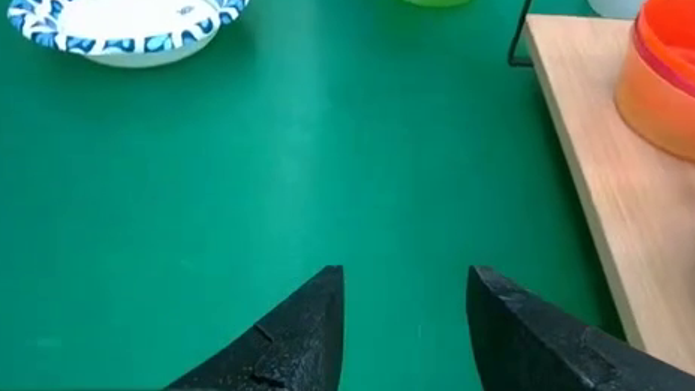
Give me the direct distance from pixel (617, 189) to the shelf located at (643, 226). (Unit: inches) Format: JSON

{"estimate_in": 1.1}

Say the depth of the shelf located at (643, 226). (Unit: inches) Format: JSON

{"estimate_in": 10.4}

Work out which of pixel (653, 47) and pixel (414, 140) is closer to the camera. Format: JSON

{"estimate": "pixel (653, 47)"}

